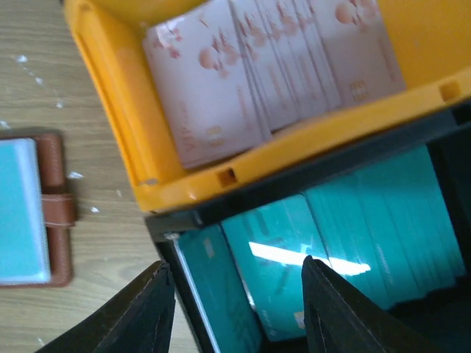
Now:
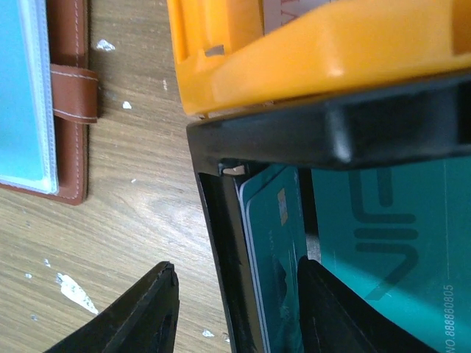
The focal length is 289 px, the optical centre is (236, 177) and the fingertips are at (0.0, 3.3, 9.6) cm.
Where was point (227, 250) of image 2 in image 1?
[180, 283]
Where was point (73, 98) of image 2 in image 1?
[59, 213]
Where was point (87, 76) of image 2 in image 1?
[67, 197]
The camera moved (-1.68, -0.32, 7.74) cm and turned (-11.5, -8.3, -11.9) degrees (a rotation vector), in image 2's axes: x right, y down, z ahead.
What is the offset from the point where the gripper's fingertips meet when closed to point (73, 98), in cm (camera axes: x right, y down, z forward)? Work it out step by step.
Same point in image 1: (59, 213)
Lens distortion: small
With the camera's turn undone = (59, 213) rotated by (11.5, 8.3, 11.9) degrees = (114, 124)
Shift in x = 114 - 73 = 41 px
Pixels from centre = 114 - 236 = -122 px
Depth = (focal length · move right - pixels from centre · move ahead) / shift = (289 · (-1.68) - (-122) · 7.74) / 41 = (-485.52 - (-944.28)) / 41 = 458.76 / 41 = 11.2 cm
Right of the camera = (x - centre x) · depth / focal length = (73 - 236) · 11.2 / 289 = -6.3 cm
Down from the camera = (y - centre y) · depth / focal length = (98 - 177) · 11.2 / 289 = -3.1 cm
Offset = (right, down, depth) - fingertips = (-6.3, -3.1, 11.2) - (0.0, 3.3, 9.6) = (-6.3, -6.4, 1.6) cm
Between the fingers? no
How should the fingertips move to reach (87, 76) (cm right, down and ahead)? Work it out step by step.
Same point in image 1: (67, 197)
Lens distortion: small
With the camera's turn undone = (67, 197) rotated by (11.5, 8.3, 11.9) degrees = (122, 110)
Shift in x = 122 - 87 = 35 px
Pixels from centre = 122 - 236 = -114 px
Depth = (focal length · move right - pixels from centre · move ahead) / shift = (289 · (-1.68) - (-114) · 7.74) / 35 = (-485.52 - (-882.36)) / 35 = 396.84 / 35 = 11.3 cm
Right of the camera = (x - centre x) · depth / focal length = (87 - 236) · 11.3 / 289 = -5.8 cm
Down from the camera = (y - centre y) · depth / focal length = (76 - 177) · 11.3 / 289 = -3.9 cm
Offset = (right, down, depth) - fingertips = (-5.8, -3.9, 11.3) - (0.0, 3.3, 9.6) = (-5.8, -7.2, 1.7) cm
Between the fingers? no
